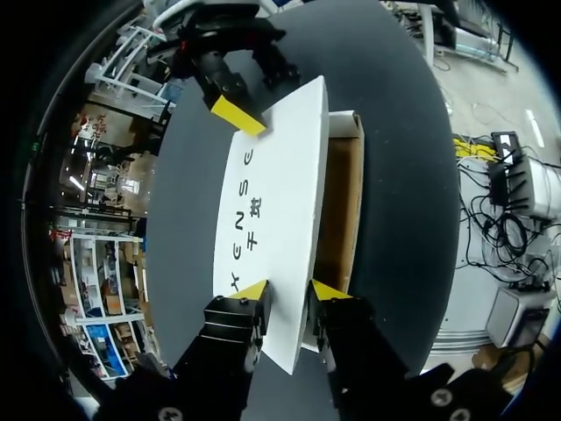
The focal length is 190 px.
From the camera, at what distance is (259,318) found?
0.080m

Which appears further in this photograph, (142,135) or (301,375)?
(142,135)

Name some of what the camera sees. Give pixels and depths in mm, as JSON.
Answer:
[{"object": "white box", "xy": [272, 201], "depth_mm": 123}]

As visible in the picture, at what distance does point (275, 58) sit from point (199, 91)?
0.421 metres

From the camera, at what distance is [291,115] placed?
121 mm

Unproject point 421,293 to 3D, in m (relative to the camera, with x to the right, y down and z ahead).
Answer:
(0.117, 0.068, 0.122)

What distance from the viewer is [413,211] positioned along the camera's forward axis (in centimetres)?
13.5

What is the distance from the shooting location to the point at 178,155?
1.259 ft

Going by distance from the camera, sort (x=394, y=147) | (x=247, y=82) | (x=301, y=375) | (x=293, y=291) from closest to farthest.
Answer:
(x=293, y=291)
(x=394, y=147)
(x=301, y=375)
(x=247, y=82)

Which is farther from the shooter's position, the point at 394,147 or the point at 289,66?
the point at 394,147

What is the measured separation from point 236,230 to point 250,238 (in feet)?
0.067

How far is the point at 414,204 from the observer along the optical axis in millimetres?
135

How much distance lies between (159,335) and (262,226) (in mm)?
675

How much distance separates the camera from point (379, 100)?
15.5cm

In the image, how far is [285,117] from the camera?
125mm

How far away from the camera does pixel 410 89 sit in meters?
0.134

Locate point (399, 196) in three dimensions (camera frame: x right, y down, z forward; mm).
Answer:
(98, -18, 142)

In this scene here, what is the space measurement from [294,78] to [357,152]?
8.7 cm
